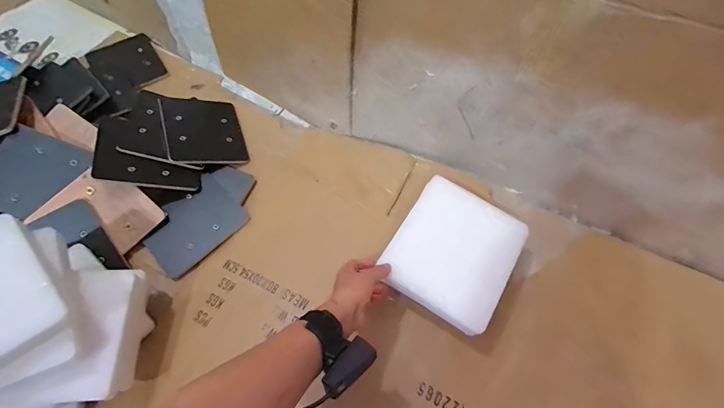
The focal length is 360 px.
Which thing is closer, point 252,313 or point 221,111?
point 252,313

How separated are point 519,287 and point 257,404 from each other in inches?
18.63

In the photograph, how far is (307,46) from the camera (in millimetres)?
779

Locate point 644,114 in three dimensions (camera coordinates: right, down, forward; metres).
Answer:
(0.378, -0.120, 0.481)

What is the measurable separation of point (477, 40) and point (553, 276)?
41.1cm

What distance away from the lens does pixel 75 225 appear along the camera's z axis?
0.696m

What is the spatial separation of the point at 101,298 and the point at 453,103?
2.113ft

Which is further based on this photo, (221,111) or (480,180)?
(221,111)

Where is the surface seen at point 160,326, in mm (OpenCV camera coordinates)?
(-362, 221, 647)

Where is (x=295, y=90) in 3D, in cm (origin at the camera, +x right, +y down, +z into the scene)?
(-15.2, -25.8, 81.9)

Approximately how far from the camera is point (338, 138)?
84.6 centimetres

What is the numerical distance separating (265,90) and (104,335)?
602mm

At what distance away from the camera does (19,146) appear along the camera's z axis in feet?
2.340

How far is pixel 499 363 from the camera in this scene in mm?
573

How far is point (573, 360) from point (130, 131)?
3.038 feet

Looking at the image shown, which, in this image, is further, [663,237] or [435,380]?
[663,237]

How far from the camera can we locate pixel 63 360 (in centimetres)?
50.0

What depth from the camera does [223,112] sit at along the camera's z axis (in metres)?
0.911

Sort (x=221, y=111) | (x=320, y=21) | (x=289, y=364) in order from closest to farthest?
1. (x=289, y=364)
2. (x=320, y=21)
3. (x=221, y=111)

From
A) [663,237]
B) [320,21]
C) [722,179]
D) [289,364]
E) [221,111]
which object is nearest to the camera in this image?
[289,364]

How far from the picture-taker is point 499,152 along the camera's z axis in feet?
2.118

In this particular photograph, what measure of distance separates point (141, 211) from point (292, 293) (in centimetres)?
36.7

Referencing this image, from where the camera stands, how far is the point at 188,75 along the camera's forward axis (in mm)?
988
